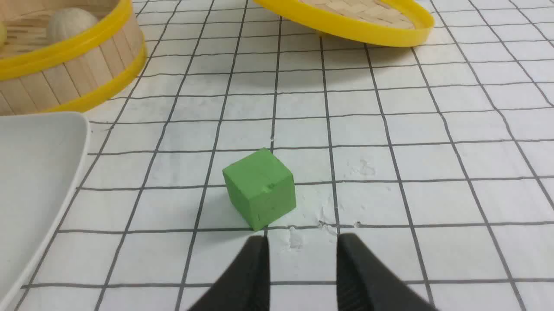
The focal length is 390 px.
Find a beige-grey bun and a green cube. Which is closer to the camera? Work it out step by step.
Beige-grey bun: pixel (72, 24), depth ≈ 39.0 cm
Green cube: pixel (259, 187), depth ≈ 24.7 cm
Compare the depths: 24.7 < 39.0
Closer: green cube
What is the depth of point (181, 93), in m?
0.397
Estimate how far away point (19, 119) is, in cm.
33.4
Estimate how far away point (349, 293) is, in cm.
9.6
